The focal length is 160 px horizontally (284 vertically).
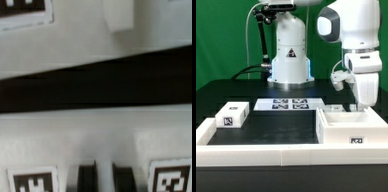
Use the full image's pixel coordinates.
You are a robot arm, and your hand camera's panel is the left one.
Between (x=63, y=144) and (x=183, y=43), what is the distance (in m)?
0.061

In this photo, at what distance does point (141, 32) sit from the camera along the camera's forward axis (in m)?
0.070

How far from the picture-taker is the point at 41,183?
7.5cm

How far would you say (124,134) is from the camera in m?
0.072

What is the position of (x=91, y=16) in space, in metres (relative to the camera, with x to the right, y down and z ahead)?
(-0.002, -0.019, 0.066)

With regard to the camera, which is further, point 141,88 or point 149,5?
point 141,88

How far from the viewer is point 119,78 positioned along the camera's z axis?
8.5 centimetres

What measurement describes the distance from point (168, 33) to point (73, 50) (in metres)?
0.043

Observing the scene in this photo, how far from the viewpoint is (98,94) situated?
3.41 inches

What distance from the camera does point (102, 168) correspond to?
0.246 ft

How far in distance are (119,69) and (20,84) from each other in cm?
5.2

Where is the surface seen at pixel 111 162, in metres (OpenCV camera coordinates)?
(0.007, 0.018, 0.074)

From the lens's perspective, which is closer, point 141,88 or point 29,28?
point 29,28

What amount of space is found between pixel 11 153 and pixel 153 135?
0.214 ft

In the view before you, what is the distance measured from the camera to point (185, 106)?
0.299 feet

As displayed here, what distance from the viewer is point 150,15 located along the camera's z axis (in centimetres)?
6.8

